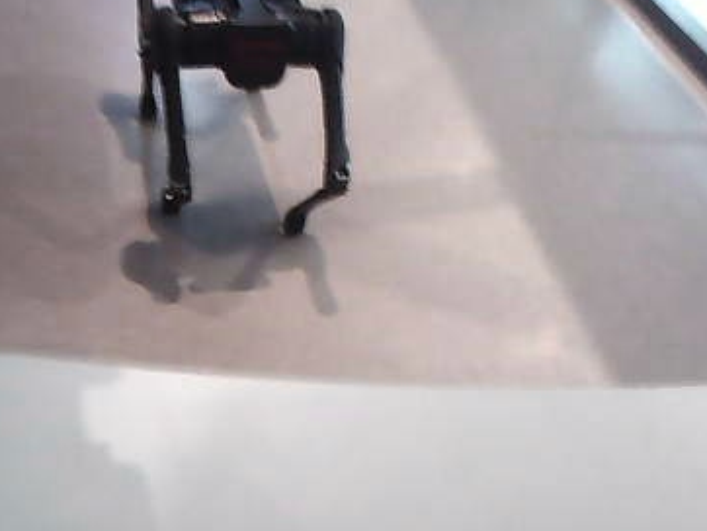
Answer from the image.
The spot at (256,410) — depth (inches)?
The depth is 18 inches.
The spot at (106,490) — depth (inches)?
The depth is 16 inches.
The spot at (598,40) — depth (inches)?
The depth is 102 inches.
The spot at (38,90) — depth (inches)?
The depth is 79 inches.
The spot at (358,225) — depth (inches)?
The depth is 70 inches.
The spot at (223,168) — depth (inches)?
The depth is 74 inches.
